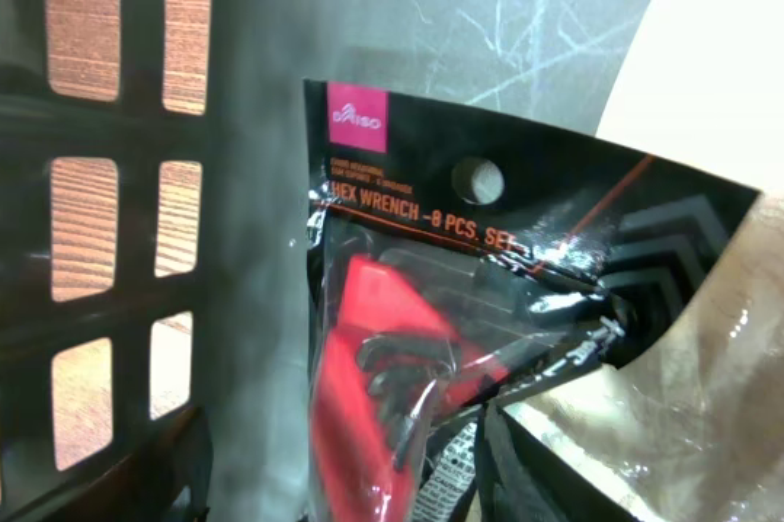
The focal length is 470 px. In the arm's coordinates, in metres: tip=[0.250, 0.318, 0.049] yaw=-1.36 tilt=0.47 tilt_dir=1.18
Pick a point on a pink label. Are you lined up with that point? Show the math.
Pink label: at (362, 135)
Going straight down, the gripper lands at: (346, 422)
Error right in the picture ~ -0.003 m
Error up in the picture ~ 0.058 m
Picture right, in the arm's axes = (cos(yaw), sin(yaw)) = (cos(-1.36), sin(-1.36)) = (0.209, -0.978)
Picture up, in the arm's axes = (-sin(yaw), cos(yaw)) = (0.978, 0.209)
Move = error right * picture right + error up * picture up = -0.003 * (0.209, -0.978) + 0.058 * (0.978, 0.209) = (0.056, 0.015) m
New position = tip + move = (0.250, 0.318) + (0.056, 0.015) = (0.306, 0.333) m
Distance to move = sqrt(0.056**2 + 0.015**2) = 0.058 m
Lined up (within 0.02 m)? 0.058 >= 0.02, so no
